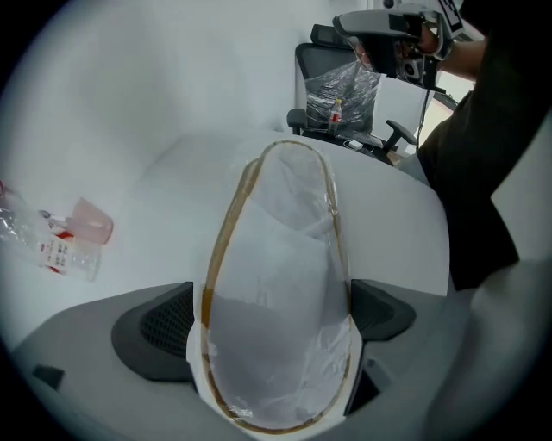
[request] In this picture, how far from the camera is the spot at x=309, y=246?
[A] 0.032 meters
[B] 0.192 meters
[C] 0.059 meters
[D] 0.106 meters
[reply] [D] 0.106 meters
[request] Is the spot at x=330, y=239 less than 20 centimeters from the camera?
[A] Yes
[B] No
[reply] [A] Yes
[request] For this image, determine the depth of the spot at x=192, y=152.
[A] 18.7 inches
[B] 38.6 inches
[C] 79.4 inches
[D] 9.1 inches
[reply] [D] 9.1 inches
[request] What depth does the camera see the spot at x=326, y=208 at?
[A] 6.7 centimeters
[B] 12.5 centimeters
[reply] [B] 12.5 centimeters
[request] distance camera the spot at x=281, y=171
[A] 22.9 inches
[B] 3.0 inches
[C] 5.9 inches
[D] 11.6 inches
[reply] [C] 5.9 inches
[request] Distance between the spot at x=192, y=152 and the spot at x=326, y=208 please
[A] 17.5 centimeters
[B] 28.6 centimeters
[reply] [B] 28.6 centimeters
